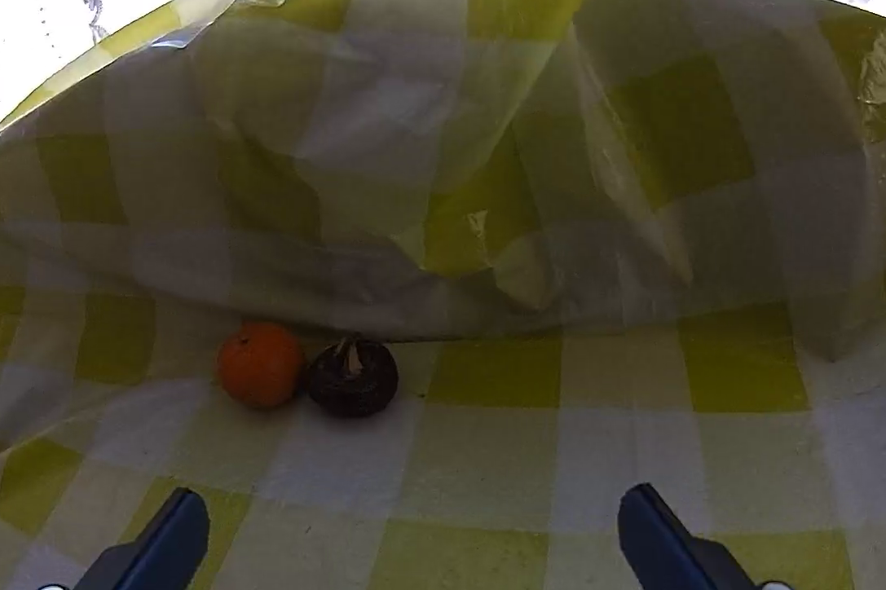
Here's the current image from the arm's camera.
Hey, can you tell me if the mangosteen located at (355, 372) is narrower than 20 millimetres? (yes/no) no
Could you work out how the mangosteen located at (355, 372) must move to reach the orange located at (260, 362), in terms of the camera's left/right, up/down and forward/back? left by 44 millimetres, then up by 4 millimetres, then forward by 11 millimetres
